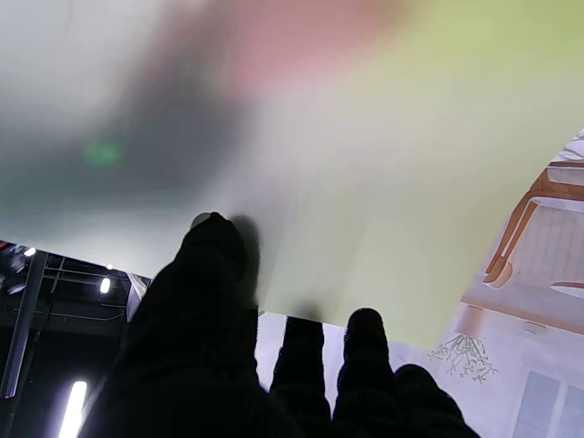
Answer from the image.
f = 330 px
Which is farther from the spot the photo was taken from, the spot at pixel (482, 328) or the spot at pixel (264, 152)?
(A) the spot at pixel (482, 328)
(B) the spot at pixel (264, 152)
(A) the spot at pixel (482, 328)
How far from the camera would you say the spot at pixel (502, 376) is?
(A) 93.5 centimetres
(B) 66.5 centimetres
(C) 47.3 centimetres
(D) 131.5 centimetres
(C) 47.3 centimetres
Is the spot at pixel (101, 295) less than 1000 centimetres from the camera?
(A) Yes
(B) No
(A) Yes
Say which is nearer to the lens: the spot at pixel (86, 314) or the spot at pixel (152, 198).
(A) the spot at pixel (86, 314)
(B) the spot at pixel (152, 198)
(B) the spot at pixel (152, 198)
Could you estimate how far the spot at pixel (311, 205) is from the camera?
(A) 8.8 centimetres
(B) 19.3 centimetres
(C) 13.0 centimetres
(C) 13.0 centimetres
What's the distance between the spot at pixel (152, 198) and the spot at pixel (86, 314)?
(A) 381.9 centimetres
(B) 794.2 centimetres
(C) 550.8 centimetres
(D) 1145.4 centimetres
(C) 550.8 centimetres
